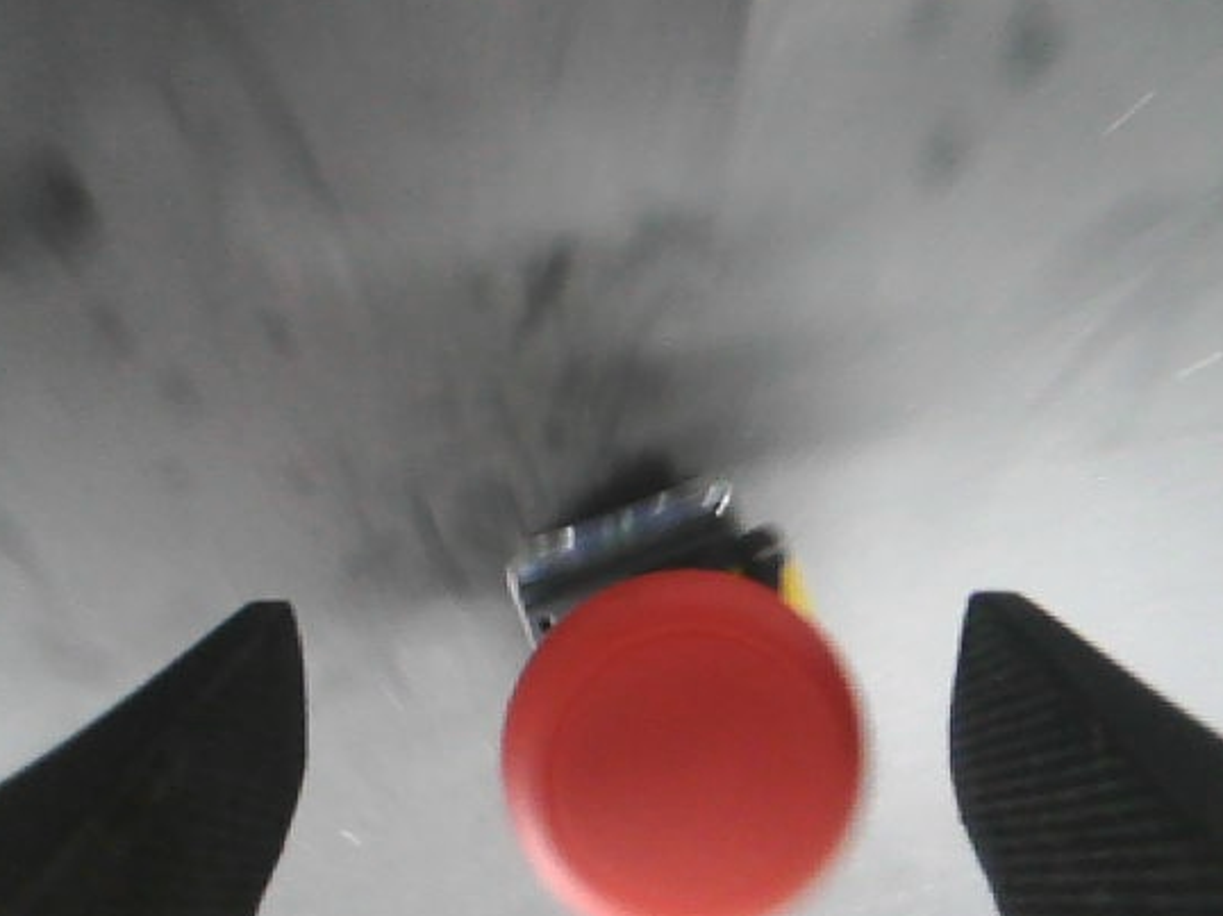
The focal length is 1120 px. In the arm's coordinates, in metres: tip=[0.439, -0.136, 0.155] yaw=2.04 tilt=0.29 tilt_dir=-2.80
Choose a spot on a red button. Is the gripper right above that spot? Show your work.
Red button: at (685, 737)
Going straight down, the gripper lands at: (638, 672)
Error right in the picture ≈ 0.004 m
Error up in the picture ≈ -0.003 m
Picture right, in the arm's axes = (cos(yaw), sin(yaw)) = (cos(2.04), sin(2.04)) = (-0.452, 0.892)
Picture up, in the arm's axes = (-sin(yaw), cos(yaw)) = (-0.892, -0.452)
Move = error right × picture right + error up × picture up = 0.004 × (-0.452, 0.892) + (-0.003) × (-0.892, -0.452) = (0.001, 0.005) m
New position = tip + move = (0.439, -0.136) + (0.001, 0.005) = (0.440, -0.131) m
Length of the move = √(0.001² + 0.005²) = 0.005 m
Lined up (within 0.02 m)? 0.005 < 0.02, so yes
